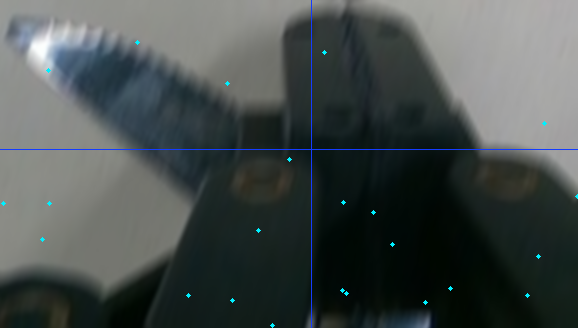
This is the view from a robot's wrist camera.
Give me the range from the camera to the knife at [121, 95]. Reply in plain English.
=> 109 millimetres, roughly.
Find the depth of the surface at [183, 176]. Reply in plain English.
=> About 108 millimetres.
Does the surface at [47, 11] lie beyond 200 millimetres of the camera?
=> No.
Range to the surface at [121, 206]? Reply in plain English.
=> The camera is 109 millimetres from the surface at [121, 206].
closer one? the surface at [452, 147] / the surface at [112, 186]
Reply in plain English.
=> The surface at [452, 147] is nearer the lens.
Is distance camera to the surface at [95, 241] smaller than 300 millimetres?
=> Yes.
